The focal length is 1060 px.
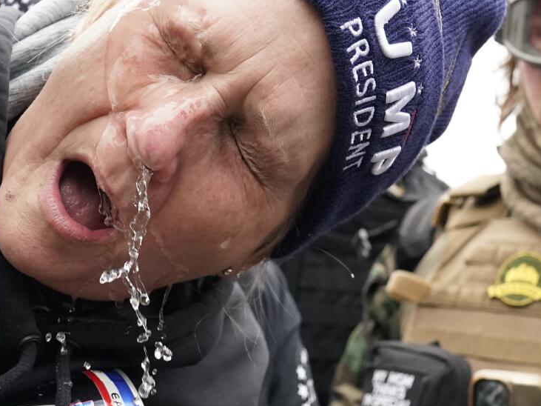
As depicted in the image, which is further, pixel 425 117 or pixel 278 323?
pixel 278 323

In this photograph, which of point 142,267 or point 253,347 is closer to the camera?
point 142,267

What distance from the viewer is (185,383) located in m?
1.74

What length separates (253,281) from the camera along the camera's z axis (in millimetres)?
2044

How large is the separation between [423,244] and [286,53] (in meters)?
2.00

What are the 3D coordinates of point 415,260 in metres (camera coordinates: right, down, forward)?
(0.47, 0.19, 3.48)

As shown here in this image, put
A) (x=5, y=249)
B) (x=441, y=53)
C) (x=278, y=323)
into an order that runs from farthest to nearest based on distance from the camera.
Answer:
(x=278, y=323) > (x=441, y=53) > (x=5, y=249)

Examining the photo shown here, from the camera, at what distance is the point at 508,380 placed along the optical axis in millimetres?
2783

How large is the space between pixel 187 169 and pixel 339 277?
3.19 metres

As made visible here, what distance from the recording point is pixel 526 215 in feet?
10.5

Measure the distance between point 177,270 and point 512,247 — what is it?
176 cm

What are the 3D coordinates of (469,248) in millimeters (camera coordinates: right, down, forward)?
(605, 142, 3269)

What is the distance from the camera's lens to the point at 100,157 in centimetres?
149

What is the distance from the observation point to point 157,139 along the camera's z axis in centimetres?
147

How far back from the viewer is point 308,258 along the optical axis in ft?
15.5

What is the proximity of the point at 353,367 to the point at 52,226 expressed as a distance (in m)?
2.20

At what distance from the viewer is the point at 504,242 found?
3.21 m

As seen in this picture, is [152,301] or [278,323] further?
[278,323]

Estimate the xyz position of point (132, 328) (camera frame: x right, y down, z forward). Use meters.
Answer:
(-0.22, 0.19, 1.63)

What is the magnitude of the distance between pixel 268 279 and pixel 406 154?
0.63 metres

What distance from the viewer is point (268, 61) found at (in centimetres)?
155

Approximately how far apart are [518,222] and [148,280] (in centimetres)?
188

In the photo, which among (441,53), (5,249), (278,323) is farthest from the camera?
(278,323)
